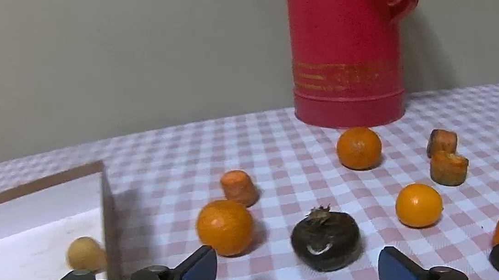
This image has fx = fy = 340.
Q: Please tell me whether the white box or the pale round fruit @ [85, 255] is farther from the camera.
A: The more distant is the white box.
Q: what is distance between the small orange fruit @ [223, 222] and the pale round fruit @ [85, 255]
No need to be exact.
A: Roughly 4 inches.
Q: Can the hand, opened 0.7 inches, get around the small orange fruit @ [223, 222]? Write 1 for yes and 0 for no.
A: 0
